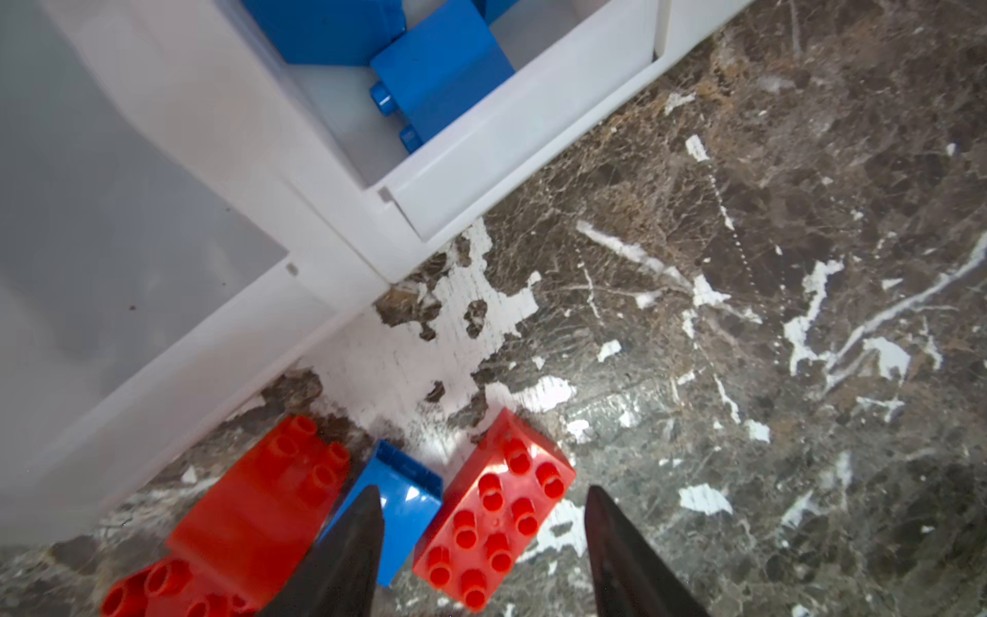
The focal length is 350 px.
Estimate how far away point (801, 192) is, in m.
0.149
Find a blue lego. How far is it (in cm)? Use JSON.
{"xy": [443, 65], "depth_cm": 11.2}
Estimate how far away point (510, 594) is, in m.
0.154
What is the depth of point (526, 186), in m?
0.138
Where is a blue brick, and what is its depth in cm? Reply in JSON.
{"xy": [316, 31], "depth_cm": 10.8}
